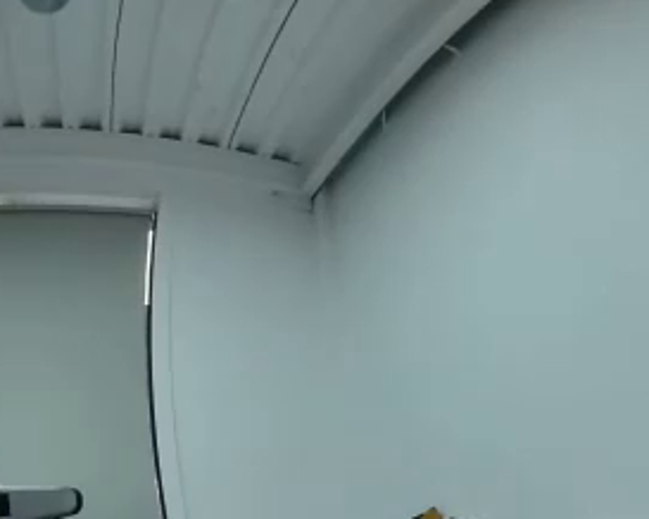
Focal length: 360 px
Operator: Next, the distance between the surface at (314,408) and the surface at (469,227). Answer in meters. Digits only.
Robot: 1.31
Operator: Compute the depth of the surface at (117,320) in camera coordinates. Answer in meters. Digits only.
Robot: 1.86
Operator: Is the surface at (469,227) in excess of 1 meter from the lens? Write 1 for yes and 0 for no.
Robot: 1
Operator: Determine whether the surface at (376,453) is located at a distance greater than 3 meters from the camera. Write 1 for yes and 0 for no.
Robot: 0
Operator: For the surface at (464,129) and the surface at (314,408), whose distance to the camera is larger?
Robot: surface at (314,408)
Operator: From the camera, how far is the surface at (322,86) (meters)? Digits only.
Robot: 2.02
Operator: Distance of the surface at (322,86) relative to the surface at (246,113) (meters)? Digits only.
Robot: 0.45
